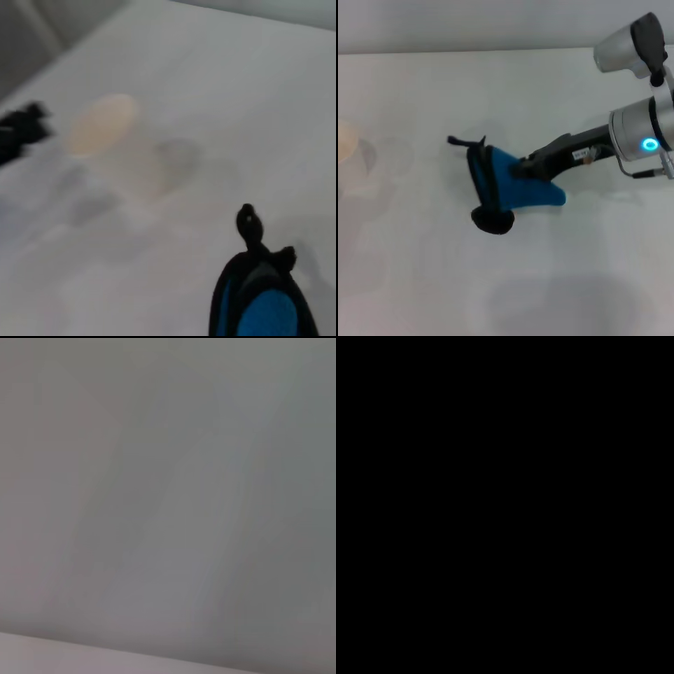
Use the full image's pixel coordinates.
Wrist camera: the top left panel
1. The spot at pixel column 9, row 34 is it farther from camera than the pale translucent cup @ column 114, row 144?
Yes.
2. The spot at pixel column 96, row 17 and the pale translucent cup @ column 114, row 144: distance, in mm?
Around 581 mm, point to point.
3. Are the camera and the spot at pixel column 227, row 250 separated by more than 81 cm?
No.
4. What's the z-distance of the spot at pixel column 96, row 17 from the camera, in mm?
That's 832 mm.
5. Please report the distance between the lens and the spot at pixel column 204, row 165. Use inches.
I'd estimate 15.8 in.
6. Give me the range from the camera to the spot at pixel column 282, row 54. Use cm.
46.4 cm.
